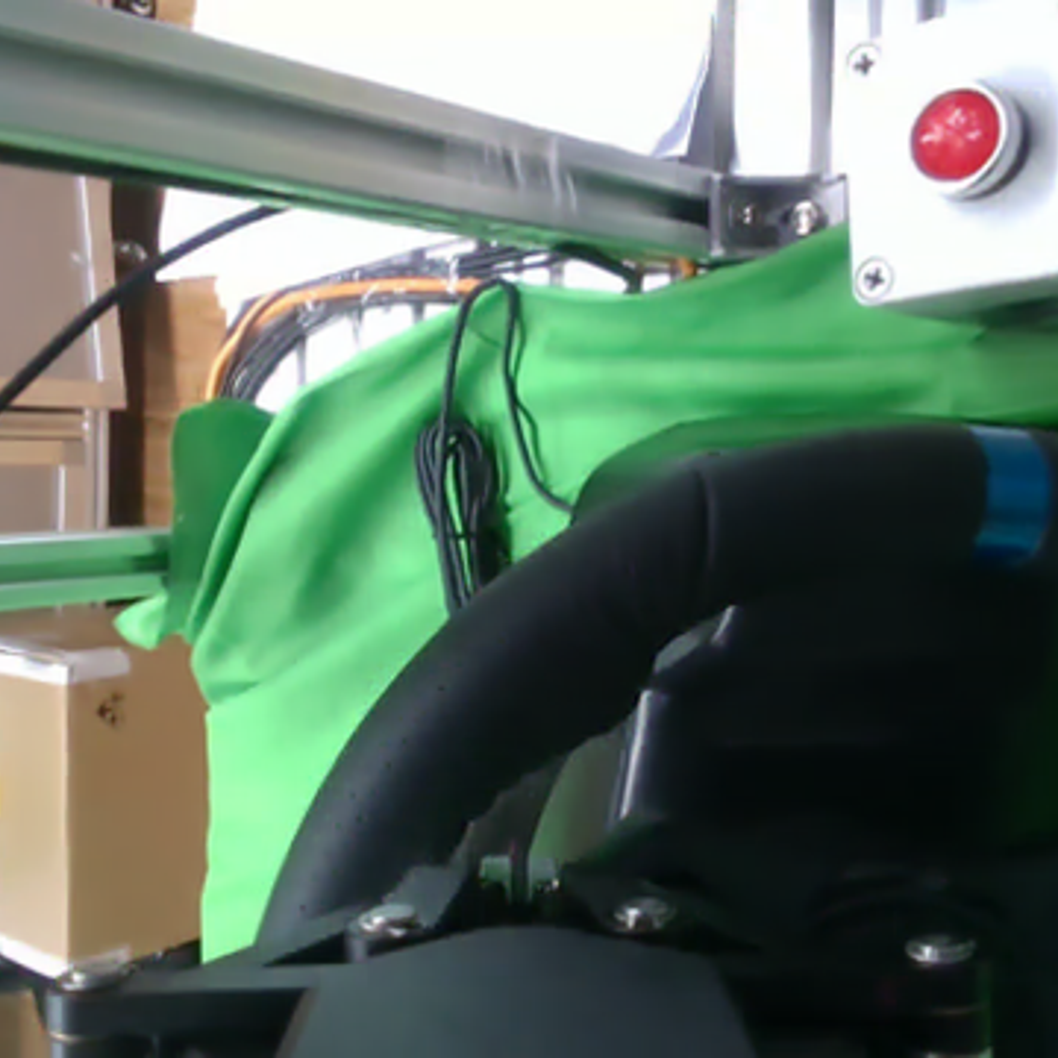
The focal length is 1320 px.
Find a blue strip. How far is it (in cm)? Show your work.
Position in the image: (1018, 509)
Opposite edges: (1011, 429), (1015, 564)
Span in the image = √((1015 - 1011)² + (564 - 429)²) = 135 px
Real span ≈ 2.6 cm
Depth = focal length · real span / span in the image = 1320 · 2.6 / 135 = 25.4 cm
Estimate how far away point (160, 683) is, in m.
1.75
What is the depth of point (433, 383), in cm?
55.5
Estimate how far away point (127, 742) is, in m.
1.70
